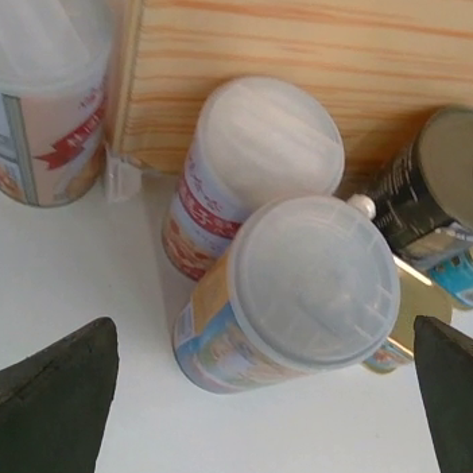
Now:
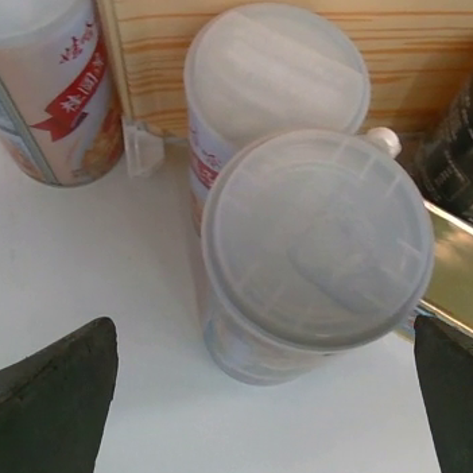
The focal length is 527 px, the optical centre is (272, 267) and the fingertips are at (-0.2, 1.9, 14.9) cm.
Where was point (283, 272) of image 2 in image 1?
[291, 307]
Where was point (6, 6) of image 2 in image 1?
[41, 60]
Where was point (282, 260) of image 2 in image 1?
[291, 297]
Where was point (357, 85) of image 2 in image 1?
[335, 153]
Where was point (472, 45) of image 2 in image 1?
[411, 116]
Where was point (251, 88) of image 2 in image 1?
[253, 150]
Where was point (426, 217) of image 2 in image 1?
[394, 268]
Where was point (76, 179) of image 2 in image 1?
[55, 201]
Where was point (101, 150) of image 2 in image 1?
[84, 177]
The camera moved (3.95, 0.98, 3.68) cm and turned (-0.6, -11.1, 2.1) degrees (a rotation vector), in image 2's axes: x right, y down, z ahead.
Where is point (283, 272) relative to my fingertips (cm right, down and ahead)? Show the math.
In image 1: (291, 307)
Lens distortion: small
Without the rotation = (291, 307) rotated by (0.6, 11.1, -2.1) degrees = (397, 300)
Disparity in x = 397 - 283 = 114 px
Pixels from centre = 397 - 272 = 125 px
Depth = (focal length * move right - pixels from centre * move ahead) / disparity = (527 * 3.95 - 125 * 3.68) / 114 = (2081.65 - 460) / 114 = 1621.65 / 114 = 14.2 cm
Right of the camera = (x - centre x) * depth / focal length = (283 - 272) * 14.2 / 527 = 0.3 cm
Down from the camera = (y - centre y) * depth / focal length = (272 - 267) * 14.2 / 527 = 0.1 cm
Offset = (right, down, depth) - fingertips = (0.3, 0.1, 14.2) - (-0.2, 1.9, 14.9) = (0.5, -1.8, -0.7) cm
Is that point where the fingertips would close? maybe
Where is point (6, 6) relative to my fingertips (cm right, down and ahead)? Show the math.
In image 1: (41, 60)
Lens distortion: small
Without the rotation = (41, 60) rotated by (0.6, 11.1, -2.1) degrees = (147, 73)
Disparity in x = 147 - 6 = 141 px
Pixels from centre = 147 - 272 = -125 px
Depth = (focal length * move right - pixels from centre * move ahead) / disparity = (527 * 3.95 - (-125) * 3.68) / 141 = (2081.65 - (-460)) / 141 = 2541.65 / 141 = 18.0 cm
Right of the camera ≈ -9.2 cm
Down from the camera ≈ -9.1 cm
Offset = (right, down, depth) - fingertips = (-9.2, -9.1, 18.0) - (-0.2, 1.9, 14.9) = (-9.0, -11.0, 3.1) cm
Is that point where the fingertips would close? no
